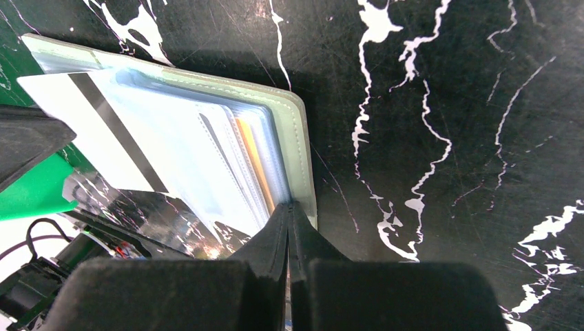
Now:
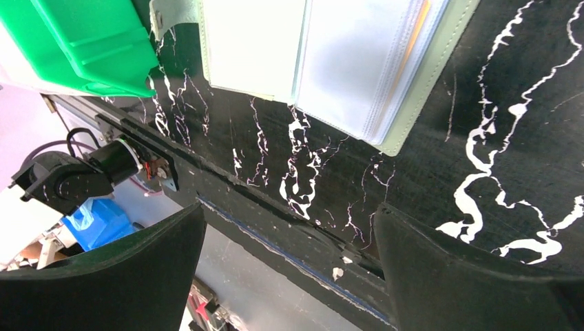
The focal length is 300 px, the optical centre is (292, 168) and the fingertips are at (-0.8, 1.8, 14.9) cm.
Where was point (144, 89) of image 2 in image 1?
[63, 205]
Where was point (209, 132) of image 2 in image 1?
[150, 222]
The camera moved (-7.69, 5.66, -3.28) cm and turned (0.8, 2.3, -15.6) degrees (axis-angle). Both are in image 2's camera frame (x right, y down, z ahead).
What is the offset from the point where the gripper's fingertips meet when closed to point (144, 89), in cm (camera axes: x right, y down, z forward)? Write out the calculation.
Same point in image 1: (63, 205)
Lens distortion: small
Without the rotation = (63, 205) rotated by (-0.8, -2.3, 15.6) degrees = (41, 144)
Disparity in x = 41 - 144 = -103 px
Pixels from centre = 41 - 292 = -251 px
Depth = (focal length * move right - pixels from centre * move ahead) / disparity = (300 * (-7.69) - (-251) * (-3.28)) / (-103) = (-2307 - 823.28) / (-103) = -3130.28 / (-103) = 30.4 cm
Right of the camera ≈ -15.2 cm
Down from the camera ≈ -8.0 cm
From the fingertips = (right, down, depth) - fingertips = (-15.2, -8.0, 30.4) - (-0.8, 1.8, 14.9) = (-14.4, -9.8, 15.5) cm
Would the fingertips close on that exact spot? no
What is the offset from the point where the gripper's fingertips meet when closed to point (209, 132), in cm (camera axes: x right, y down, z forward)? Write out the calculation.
Same point in image 1: (150, 222)
Lens distortion: small
Without the rotation = (150, 222) rotated by (-0.8, -2.3, 15.6) degrees = (125, 185)
Disparity in x = 125 - 209 = -84 px
Pixels from centre = 125 - 292 = -167 px
Depth = (focal length * move right - pixels from centre * move ahead) / disparity = (300 * (-7.69) - (-167) * (-3.28)) / (-84) = (-2307 - 547.76) / (-84) = -2854.76 / (-84) = 34.0 cm
Right of the camera = (x - centre x) * depth / focal length = (209 - 292) * 34.0 / 300 = -9.4 cm
Down from the camera = (y - centre y) * depth / focal length = (132 - 168) * 34.0 / 300 = -4.1 cm
From the fingertips = (right, down, depth) - fingertips = (-9.4, -4.1, 34.0) - (-0.8, 1.8, 14.9) = (-8.6, -5.9, 19.1) cm
Would the fingertips close on that exact spot? no
